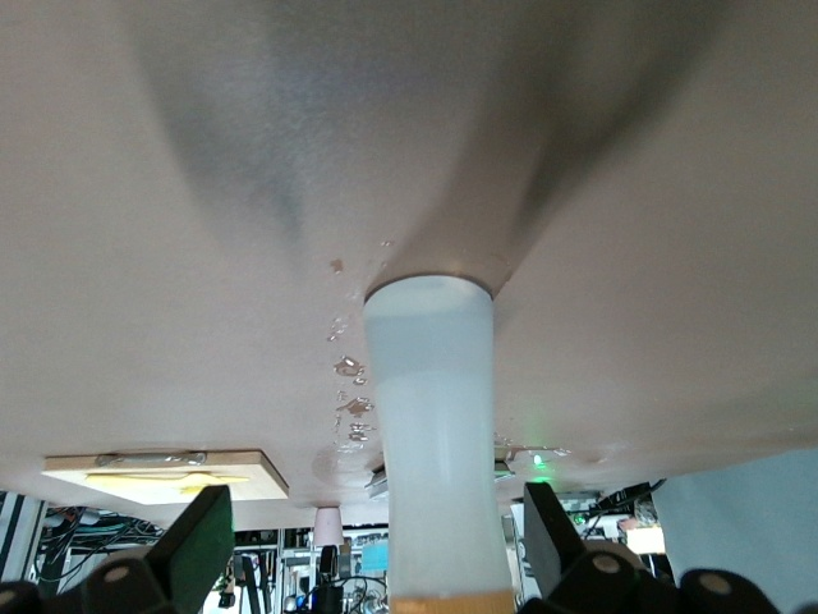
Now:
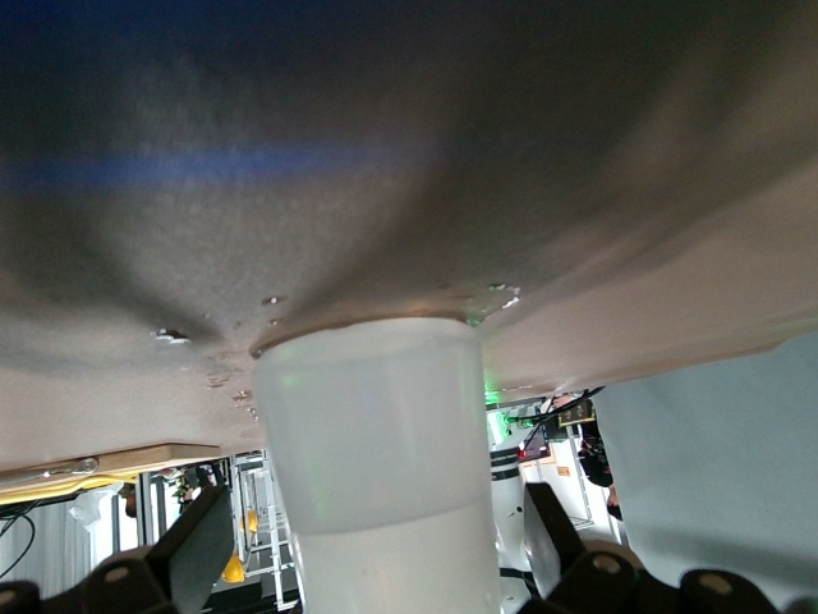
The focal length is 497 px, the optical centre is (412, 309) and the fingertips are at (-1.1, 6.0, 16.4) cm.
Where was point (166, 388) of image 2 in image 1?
[289, 337]
